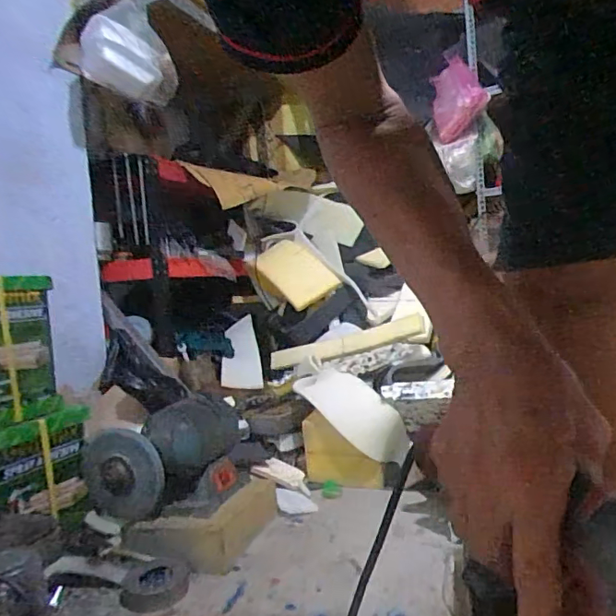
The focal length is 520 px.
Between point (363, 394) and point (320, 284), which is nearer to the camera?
point (363, 394)

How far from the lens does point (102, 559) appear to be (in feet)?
3.146

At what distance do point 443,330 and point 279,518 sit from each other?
95.1cm

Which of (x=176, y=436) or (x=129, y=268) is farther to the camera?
(x=129, y=268)

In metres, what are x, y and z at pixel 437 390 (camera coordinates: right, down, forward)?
(0.273, 0.174, 1.091)

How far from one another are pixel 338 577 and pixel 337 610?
89 millimetres

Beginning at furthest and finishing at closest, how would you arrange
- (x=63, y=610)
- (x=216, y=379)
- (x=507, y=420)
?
(x=216, y=379) > (x=63, y=610) > (x=507, y=420)

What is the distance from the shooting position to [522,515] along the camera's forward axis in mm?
252

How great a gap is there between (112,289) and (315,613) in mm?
1294

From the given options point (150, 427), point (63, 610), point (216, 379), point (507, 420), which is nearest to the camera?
point (507, 420)

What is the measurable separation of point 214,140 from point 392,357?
1282mm

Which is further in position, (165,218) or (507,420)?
(165,218)

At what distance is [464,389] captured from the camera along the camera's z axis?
305 millimetres

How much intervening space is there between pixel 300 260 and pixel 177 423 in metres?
0.949

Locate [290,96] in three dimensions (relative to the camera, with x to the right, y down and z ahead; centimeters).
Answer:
(-8.4, -98.4, 241.1)

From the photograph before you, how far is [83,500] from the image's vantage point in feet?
3.448

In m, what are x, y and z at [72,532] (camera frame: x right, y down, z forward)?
(-0.448, 0.427, 0.986)

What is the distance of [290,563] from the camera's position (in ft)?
3.163

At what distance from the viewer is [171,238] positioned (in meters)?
1.737

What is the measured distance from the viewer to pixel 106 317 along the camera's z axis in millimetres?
1685

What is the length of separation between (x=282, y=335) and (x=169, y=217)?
1.841ft

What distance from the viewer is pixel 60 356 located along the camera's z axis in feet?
4.074

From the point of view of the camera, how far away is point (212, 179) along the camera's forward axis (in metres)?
1.762
